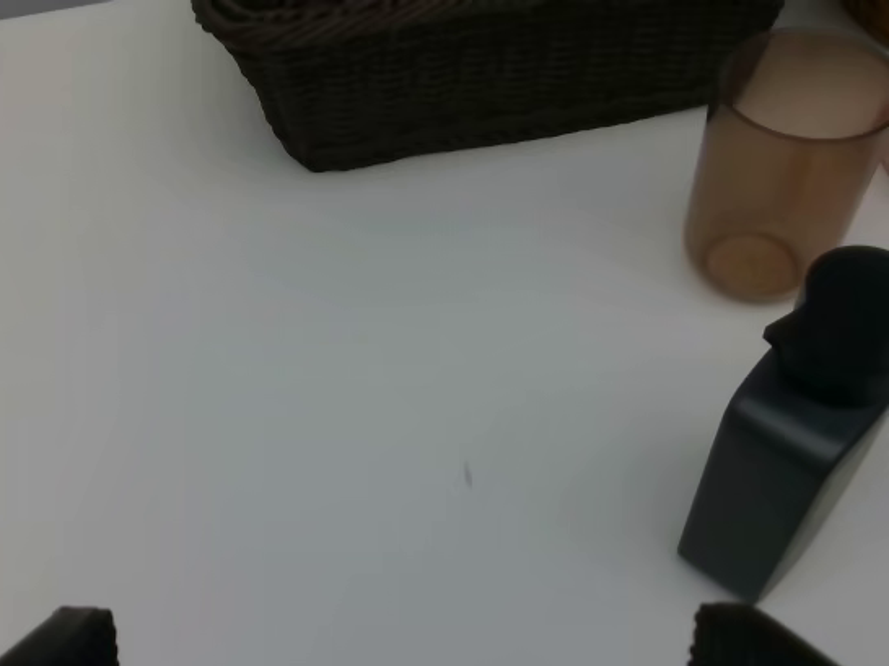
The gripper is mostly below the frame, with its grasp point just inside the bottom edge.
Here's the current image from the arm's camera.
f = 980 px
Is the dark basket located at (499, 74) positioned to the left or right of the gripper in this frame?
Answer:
right
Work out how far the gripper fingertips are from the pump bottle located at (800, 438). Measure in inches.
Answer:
approx. 8 inches
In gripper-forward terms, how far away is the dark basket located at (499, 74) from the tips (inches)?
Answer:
approx. 15 inches
